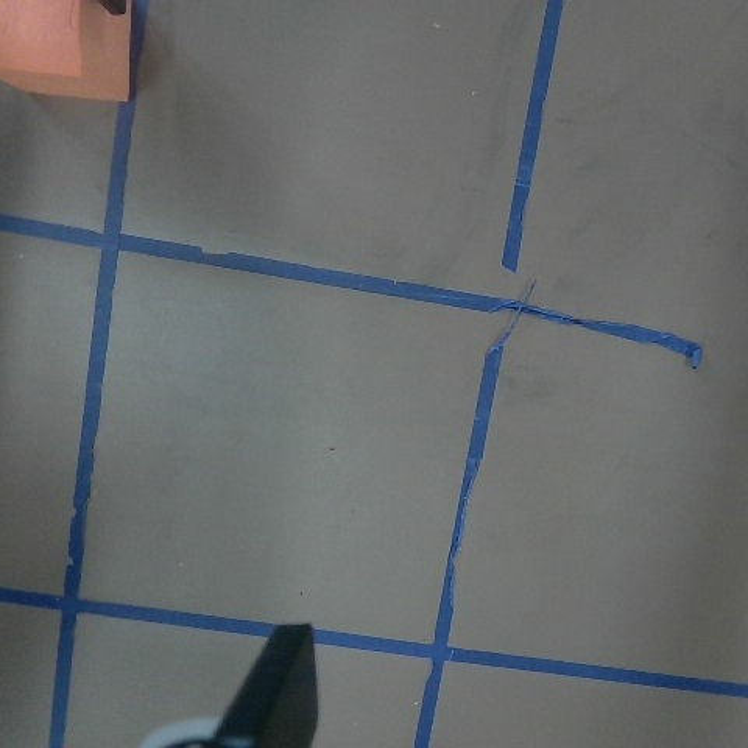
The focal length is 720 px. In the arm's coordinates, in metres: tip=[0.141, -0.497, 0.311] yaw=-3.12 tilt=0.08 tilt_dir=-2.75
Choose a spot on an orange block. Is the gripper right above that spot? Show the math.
Orange block: pixel (63, 47)
Going straight down, the gripper lands at: (464, 429)
Error right in the image ≈ -0.204 m
Error up in the image ≈ 0.216 m
Image right, in the arm's axes = (cos(yaw), sin(yaw)) = (cos(-3.12), sin(-3.12)) = (-1.000, -0.022)
Image up, in the arm's axes = (-sin(yaw), cos(yaw)) = (0.022, -1.000)
Move = error right × image right + error up × image up = -0.204 × (-1.000, -0.022) + 0.216 × (0.022, -1.000) = (0.209, -0.212) m
Target = tip + move = (0.141, -0.497) + (0.209, -0.212) = (0.350, -0.709) m
Distance to move = √(0.209² + (-0.212)²) = 0.298 m
Lined up (within 0.02 m)? 0.298 ≥ 0.02, so no
